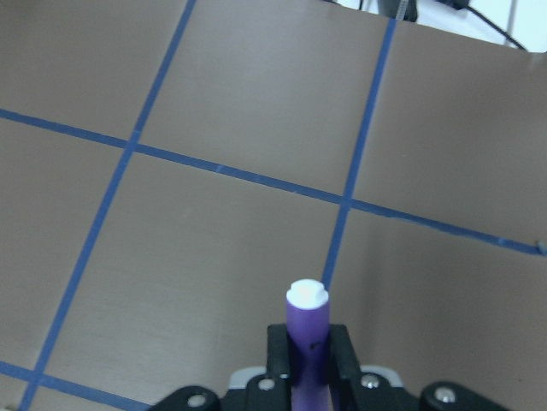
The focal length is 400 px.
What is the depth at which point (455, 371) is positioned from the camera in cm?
38.1

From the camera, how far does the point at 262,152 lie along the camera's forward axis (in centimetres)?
43.4

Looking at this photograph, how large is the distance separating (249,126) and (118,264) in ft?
0.659

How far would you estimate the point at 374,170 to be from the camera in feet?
1.418

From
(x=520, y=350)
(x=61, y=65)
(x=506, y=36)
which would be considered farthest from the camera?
(x=506, y=36)

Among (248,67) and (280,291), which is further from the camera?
(248,67)

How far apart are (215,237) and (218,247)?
0.034 ft

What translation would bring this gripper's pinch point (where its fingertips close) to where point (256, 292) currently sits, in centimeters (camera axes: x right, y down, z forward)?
(-3.1, 2.7, 23.5)

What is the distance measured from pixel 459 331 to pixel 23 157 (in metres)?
0.486

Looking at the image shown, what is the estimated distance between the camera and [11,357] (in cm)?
37.2

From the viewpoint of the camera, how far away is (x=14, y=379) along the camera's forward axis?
36.7cm

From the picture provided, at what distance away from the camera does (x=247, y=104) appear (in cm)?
44.9

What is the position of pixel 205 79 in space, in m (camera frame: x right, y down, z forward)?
(-0.081, -0.147, 0.456)

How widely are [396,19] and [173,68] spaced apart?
0.303 m

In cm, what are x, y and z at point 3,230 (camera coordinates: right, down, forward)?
(-27.8, 2.4, 40.4)

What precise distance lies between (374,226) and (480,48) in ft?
0.860

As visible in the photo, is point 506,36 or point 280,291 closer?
point 280,291

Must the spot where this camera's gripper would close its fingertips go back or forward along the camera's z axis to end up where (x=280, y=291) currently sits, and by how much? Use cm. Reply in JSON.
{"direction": "forward", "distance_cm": 23.6}

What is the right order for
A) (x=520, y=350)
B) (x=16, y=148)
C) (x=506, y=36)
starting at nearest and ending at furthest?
(x=520, y=350)
(x=16, y=148)
(x=506, y=36)

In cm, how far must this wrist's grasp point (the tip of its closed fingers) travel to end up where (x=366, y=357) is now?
24.9

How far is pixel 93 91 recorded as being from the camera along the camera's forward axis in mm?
448

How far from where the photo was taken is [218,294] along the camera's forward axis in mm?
393

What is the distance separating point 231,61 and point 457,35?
276mm

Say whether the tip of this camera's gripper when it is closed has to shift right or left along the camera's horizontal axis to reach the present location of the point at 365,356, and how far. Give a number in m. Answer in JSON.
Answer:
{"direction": "right", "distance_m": 0.074}

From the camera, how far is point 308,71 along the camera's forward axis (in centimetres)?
46.2

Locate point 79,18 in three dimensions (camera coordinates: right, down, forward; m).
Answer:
(-0.234, -0.225, 0.472)
